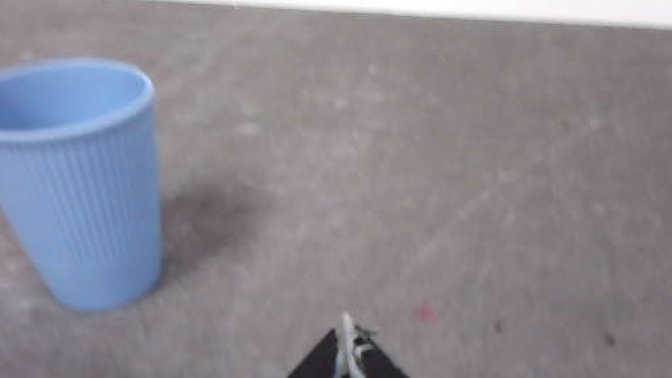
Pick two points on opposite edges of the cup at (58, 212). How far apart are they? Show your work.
True size ≈ 11.9 cm
Endpoints: (50, 61), (63, 304)
Size in pixels = √((63 - 50)² + (304 - 61)²) = 243 px
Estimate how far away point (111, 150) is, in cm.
25.3
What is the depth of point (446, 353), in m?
0.282
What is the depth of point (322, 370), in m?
0.107
